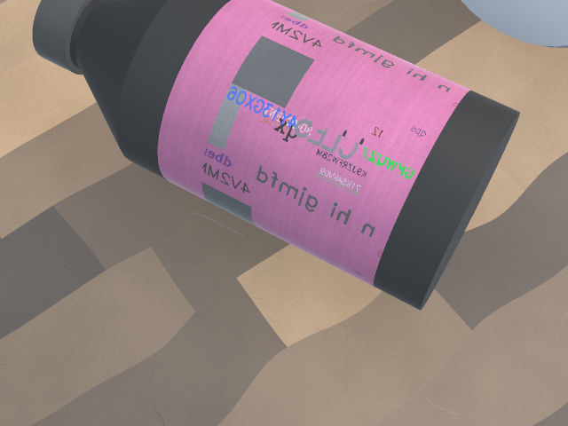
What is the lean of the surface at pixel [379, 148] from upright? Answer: 72°
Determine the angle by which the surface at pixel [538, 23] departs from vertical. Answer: 0°
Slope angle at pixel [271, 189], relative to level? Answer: 65°
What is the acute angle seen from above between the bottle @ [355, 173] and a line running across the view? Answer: 30°
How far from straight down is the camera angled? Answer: 27°
